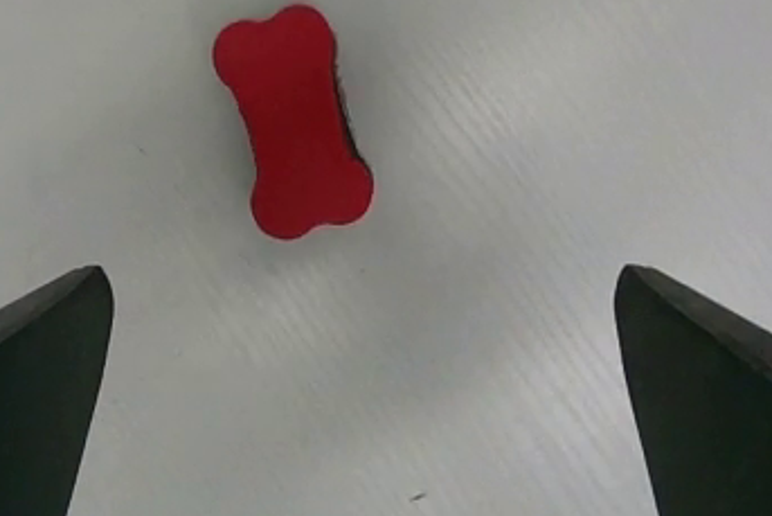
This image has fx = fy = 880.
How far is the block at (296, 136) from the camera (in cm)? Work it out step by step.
Real size ≈ 7.2 cm
Endpoints: (264, 18), (321, 227)
Size in pixels = √((321 − 264)² + (227 − 18)²) = 217 px
Distance = focal length × real size ÷ size in pixels = 880 × 7.2 ÷ 217 = 29.2 cm
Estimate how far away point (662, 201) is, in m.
0.306
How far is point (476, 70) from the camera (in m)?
0.306
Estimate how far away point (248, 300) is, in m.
0.312
